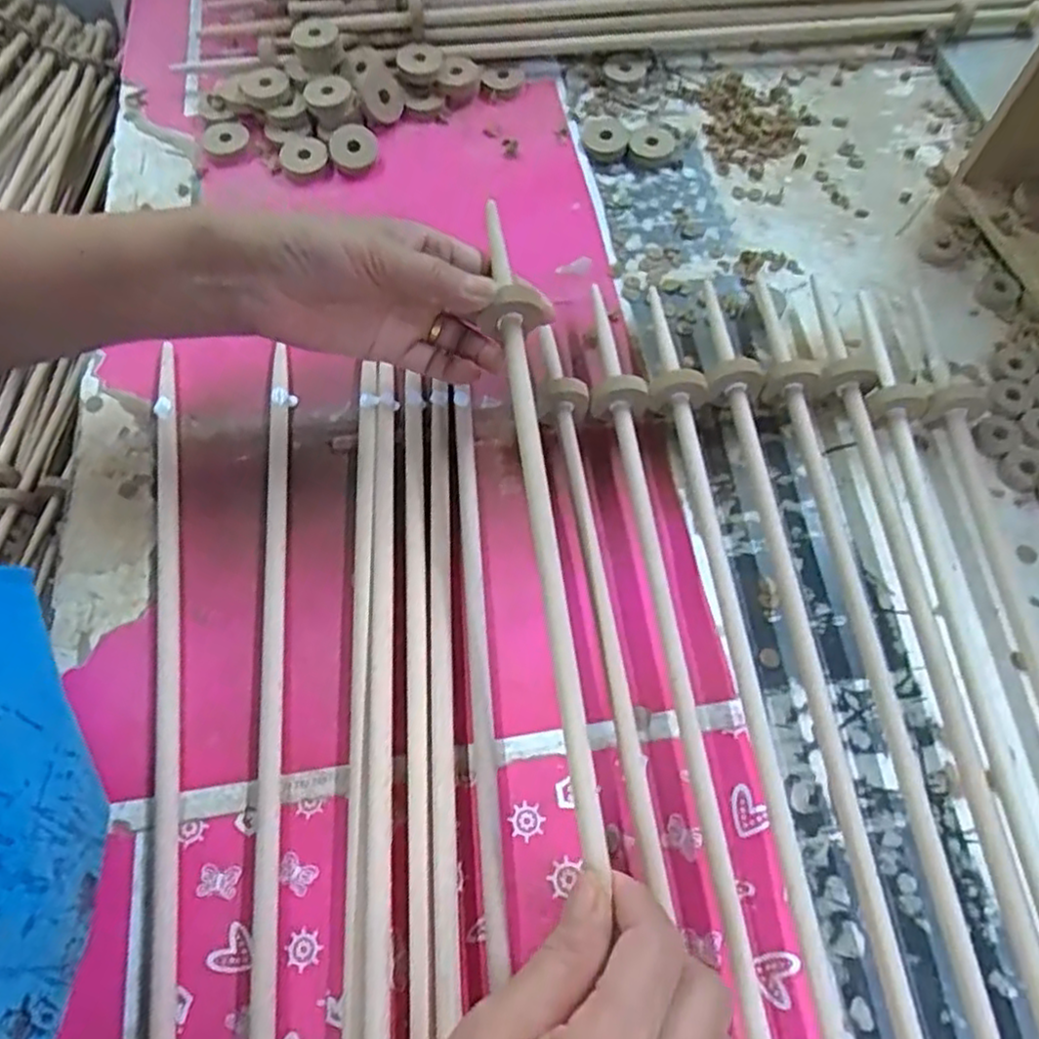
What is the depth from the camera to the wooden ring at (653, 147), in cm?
53.5
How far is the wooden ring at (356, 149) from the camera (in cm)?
52.1
